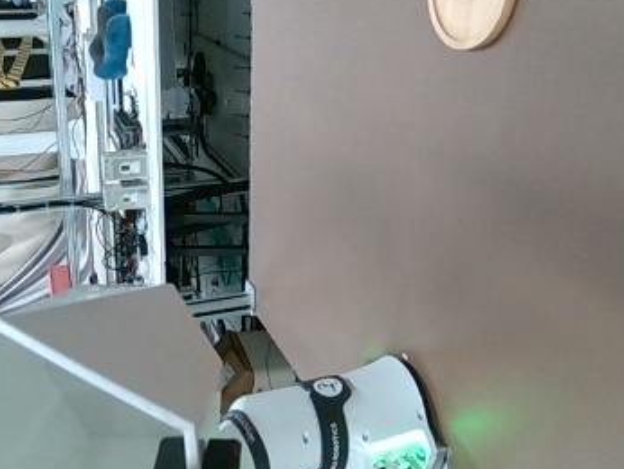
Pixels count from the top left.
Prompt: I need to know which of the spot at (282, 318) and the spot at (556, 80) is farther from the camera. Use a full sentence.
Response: Measured from the camera, the farther of the spot at (282, 318) and the spot at (556, 80) is the spot at (282, 318).

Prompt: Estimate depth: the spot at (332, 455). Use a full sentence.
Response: The picture puts the spot at (332, 455) at a depth of 0.933 meters.

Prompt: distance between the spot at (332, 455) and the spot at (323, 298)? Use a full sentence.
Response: Taking depth into account, the spot at (332, 455) and the spot at (323, 298) are 0.366 meters apart.

